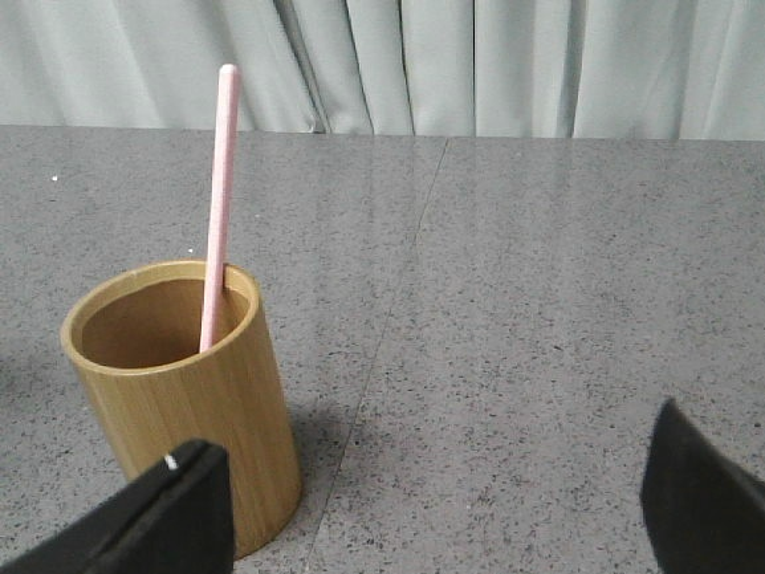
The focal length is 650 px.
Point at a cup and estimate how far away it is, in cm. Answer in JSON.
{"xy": [161, 394], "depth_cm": 25.8}
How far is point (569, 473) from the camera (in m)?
0.36
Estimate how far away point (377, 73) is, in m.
0.72
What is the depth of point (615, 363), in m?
0.43
